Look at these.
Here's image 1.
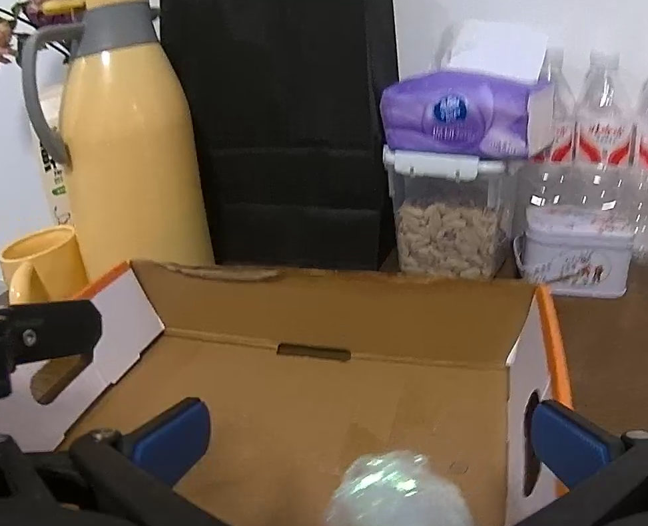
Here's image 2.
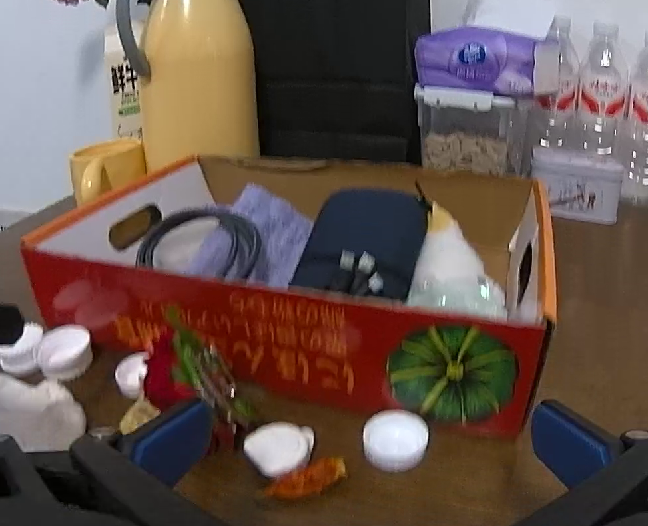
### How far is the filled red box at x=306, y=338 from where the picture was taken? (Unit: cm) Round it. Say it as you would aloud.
Twenty-three centimetres.

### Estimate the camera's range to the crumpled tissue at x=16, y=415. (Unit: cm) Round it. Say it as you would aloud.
Twenty-three centimetres.

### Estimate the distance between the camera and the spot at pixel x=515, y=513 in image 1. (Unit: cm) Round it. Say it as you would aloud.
Twenty centimetres.

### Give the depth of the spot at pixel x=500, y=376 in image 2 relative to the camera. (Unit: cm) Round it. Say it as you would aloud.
Twenty centimetres.

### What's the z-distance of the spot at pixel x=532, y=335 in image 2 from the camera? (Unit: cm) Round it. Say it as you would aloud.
Nineteen centimetres.

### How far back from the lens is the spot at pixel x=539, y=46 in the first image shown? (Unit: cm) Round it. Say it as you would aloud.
Forty-one centimetres.

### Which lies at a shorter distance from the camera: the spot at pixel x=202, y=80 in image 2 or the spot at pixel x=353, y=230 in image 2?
The spot at pixel x=353, y=230 in image 2.

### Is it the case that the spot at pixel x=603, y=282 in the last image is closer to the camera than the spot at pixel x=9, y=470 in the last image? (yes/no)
No.

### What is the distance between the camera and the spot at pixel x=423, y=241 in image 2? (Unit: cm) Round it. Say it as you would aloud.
Thirty centimetres.

